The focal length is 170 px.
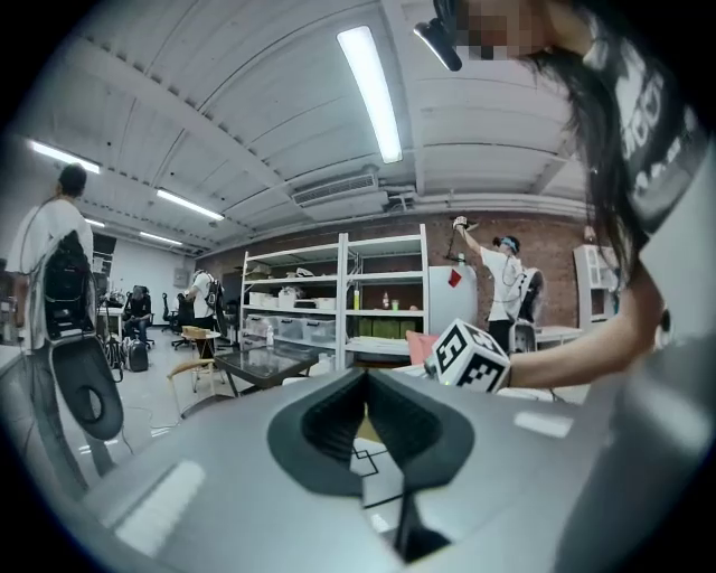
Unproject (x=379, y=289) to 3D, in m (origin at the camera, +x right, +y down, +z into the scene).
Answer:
(0.268, 0.045, 2.533)

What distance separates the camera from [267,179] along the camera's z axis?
6.317 ft

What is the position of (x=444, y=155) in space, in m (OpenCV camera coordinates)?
(1.047, -1.669, 1.696)

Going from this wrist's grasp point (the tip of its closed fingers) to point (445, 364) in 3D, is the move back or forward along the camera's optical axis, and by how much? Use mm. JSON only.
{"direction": "forward", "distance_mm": 75}

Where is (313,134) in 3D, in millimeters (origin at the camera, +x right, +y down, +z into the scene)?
(-544, -1712, 1488)

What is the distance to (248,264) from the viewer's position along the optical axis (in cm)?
296.5

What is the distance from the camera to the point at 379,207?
8.134 feet

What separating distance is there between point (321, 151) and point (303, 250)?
53.62 inches

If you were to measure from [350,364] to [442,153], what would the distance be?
3137 millimetres

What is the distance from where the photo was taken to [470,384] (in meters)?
0.151

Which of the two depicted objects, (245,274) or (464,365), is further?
(245,274)

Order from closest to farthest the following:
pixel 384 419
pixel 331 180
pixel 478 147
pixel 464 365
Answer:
1. pixel 384 419
2. pixel 464 365
3. pixel 478 147
4. pixel 331 180

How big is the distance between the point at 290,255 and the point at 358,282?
3.924ft

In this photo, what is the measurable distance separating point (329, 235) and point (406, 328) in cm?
212.5

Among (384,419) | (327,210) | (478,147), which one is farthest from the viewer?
(327,210)

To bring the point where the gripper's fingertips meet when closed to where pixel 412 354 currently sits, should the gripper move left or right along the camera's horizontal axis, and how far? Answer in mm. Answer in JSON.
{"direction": "right", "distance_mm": 410}

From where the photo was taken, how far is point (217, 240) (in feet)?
13.527

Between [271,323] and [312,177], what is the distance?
7.474ft

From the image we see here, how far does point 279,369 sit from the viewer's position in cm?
101.8

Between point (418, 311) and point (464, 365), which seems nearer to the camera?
point (464, 365)

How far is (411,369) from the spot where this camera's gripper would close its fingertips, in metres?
0.792

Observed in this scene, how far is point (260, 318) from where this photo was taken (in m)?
2.291

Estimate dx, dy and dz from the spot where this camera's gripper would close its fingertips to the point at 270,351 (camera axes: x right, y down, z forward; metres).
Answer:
(-0.863, 0.559, 1.294)

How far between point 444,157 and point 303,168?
1.905m

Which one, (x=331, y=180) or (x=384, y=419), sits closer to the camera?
(x=384, y=419)

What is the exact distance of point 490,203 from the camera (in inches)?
78.40

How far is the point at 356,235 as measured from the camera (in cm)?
285.9
